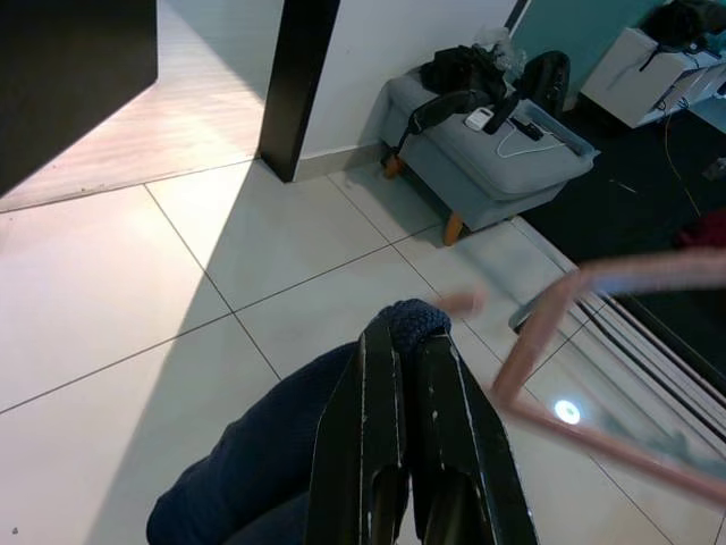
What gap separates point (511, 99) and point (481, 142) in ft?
0.825

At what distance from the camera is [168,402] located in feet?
2.889

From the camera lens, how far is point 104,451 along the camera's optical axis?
80.3cm

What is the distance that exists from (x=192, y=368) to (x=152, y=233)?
0.352 metres

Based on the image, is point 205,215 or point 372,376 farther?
point 205,215

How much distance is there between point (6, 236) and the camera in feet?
3.097

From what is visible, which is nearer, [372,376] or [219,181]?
[372,376]

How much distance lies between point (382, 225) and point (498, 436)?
1.296 metres

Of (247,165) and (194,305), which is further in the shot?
(247,165)

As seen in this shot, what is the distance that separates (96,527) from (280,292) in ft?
1.854

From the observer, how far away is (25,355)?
839 millimetres

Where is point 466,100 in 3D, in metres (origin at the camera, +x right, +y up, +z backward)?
(0.266, 0.457, -1.230)

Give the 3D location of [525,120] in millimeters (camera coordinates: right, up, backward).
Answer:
(472, 448, -1367)

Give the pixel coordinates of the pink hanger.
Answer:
(591, 341)

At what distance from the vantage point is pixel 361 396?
0.255ft

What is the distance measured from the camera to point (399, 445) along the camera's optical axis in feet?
0.226

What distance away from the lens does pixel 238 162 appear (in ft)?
4.305

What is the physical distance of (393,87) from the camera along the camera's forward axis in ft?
4.261
